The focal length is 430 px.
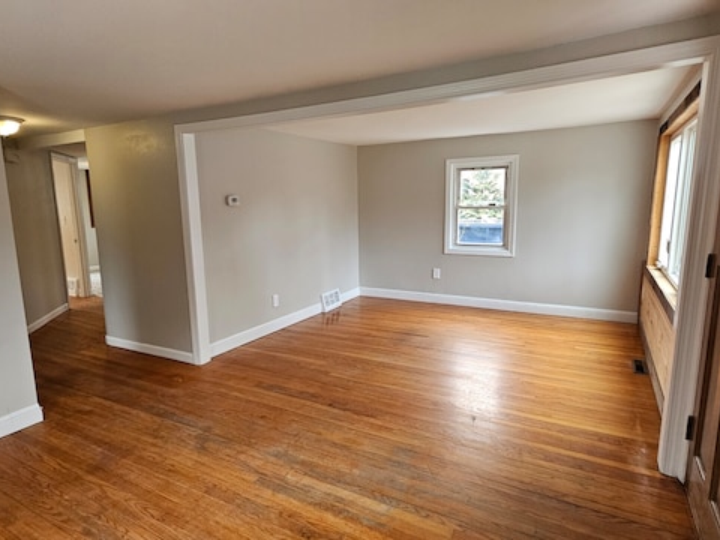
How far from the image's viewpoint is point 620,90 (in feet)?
10.6

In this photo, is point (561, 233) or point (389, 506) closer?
point (389, 506)

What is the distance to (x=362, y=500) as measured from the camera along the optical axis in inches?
81.4

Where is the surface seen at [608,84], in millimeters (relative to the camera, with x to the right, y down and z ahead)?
(1701, -1274, 3030)

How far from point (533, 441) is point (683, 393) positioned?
2.64 ft

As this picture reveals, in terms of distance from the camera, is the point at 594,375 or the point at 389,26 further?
the point at 594,375

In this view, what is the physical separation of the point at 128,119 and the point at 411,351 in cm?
331

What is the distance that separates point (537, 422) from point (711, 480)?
1.11 m

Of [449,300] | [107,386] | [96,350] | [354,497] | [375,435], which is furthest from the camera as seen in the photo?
[449,300]

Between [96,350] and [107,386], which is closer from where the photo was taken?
[107,386]

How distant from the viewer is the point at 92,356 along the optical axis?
161 inches

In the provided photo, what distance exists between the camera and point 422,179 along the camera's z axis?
587cm

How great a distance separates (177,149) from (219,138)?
49 cm

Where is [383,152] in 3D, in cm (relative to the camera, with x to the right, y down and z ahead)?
(32, -165, 605)

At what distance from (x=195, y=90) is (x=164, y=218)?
1.33m

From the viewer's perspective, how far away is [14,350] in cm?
274

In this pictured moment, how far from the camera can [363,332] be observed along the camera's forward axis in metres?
4.73

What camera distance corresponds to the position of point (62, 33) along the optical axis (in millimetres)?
1827

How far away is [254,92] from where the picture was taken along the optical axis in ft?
9.60

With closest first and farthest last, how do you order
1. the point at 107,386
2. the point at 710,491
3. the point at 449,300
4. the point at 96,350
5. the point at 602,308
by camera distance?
1. the point at 710,491
2. the point at 107,386
3. the point at 96,350
4. the point at 602,308
5. the point at 449,300

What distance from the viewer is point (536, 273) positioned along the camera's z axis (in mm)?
5327

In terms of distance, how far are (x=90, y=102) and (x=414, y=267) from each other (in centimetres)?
427

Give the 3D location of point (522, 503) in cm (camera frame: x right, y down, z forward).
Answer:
(76, 109, 205)
